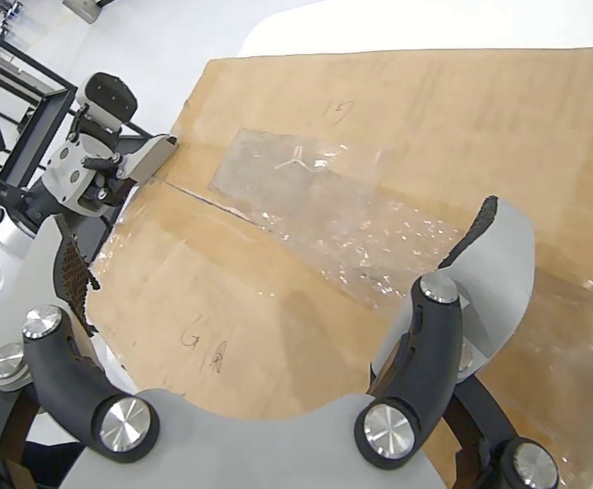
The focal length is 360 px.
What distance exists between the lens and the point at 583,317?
121 mm

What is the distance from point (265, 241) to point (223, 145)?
0.09 m

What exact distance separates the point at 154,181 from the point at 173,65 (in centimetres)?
226.5

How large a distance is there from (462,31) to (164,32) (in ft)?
8.96

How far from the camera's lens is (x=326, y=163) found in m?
0.19

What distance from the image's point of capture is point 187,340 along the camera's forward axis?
0.684ft

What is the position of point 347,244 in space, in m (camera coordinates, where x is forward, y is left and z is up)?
(0.173, -0.020, -0.001)

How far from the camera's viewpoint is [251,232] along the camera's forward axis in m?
0.21

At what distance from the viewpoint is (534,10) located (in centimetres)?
31.5

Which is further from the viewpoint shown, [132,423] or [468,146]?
[468,146]

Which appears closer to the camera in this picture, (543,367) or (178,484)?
(178,484)

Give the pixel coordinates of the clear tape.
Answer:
(327, 231)

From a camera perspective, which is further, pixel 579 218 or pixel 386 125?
pixel 386 125

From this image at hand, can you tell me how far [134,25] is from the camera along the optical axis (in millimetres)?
2818

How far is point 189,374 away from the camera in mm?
199

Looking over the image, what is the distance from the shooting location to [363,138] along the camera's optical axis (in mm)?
184

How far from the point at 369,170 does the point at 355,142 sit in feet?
0.06

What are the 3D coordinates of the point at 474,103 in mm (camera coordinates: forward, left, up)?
(155, -77, 61)
